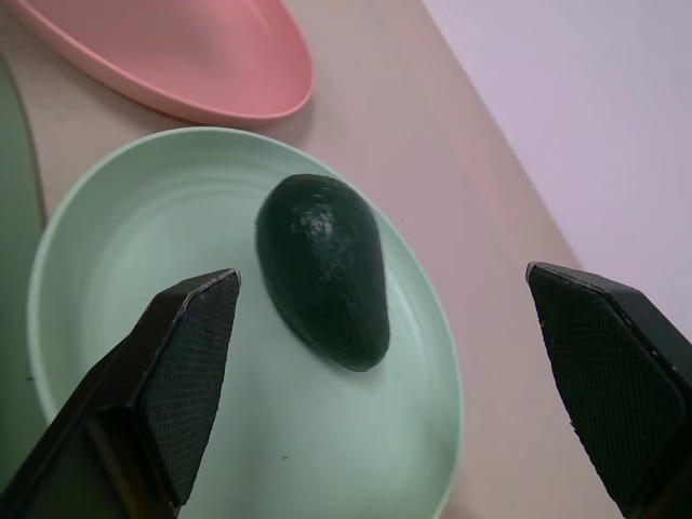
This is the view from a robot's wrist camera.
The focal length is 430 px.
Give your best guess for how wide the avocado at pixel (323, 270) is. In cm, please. That'd be about 5.1 cm.
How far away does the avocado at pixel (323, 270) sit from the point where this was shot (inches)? Estimated at 6.7 in.
